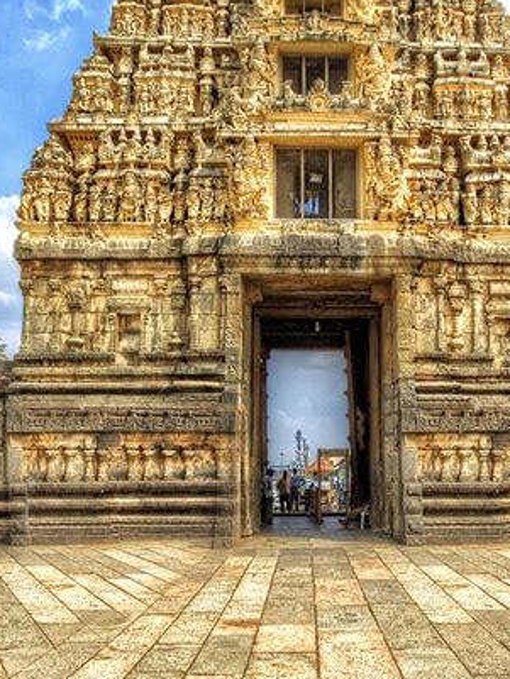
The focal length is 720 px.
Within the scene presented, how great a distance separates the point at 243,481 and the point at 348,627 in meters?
6.91

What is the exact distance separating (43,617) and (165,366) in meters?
7.64

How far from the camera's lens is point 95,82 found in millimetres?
16153

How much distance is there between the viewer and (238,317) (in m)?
13.9

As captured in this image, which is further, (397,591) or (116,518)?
(116,518)

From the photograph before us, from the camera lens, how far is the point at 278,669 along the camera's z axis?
5679mm

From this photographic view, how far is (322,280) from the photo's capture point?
14.1 m

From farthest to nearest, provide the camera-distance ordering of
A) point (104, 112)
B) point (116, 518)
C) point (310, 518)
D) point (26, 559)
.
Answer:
point (310, 518), point (104, 112), point (116, 518), point (26, 559)

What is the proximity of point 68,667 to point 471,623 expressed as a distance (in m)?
3.65

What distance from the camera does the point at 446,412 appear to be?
13132mm

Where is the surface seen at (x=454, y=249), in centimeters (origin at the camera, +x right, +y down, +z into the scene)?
(417, -187, 1471)

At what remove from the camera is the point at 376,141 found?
14.5 meters

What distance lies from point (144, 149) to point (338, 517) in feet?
37.0

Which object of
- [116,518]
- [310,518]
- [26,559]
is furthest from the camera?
[310,518]

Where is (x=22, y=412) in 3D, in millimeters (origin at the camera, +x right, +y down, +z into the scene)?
(-4186, 1303, 13413)

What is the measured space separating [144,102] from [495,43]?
8.41 meters

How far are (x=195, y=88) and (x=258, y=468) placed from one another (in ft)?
28.5

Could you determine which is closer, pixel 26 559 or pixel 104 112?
pixel 26 559

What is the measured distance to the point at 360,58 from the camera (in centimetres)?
1553

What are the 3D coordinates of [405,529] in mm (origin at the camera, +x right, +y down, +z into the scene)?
(2641, 3304, 12607)

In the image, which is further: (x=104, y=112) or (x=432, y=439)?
(x=104, y=112)

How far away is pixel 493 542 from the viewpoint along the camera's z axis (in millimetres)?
12670

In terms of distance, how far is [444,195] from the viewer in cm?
1509
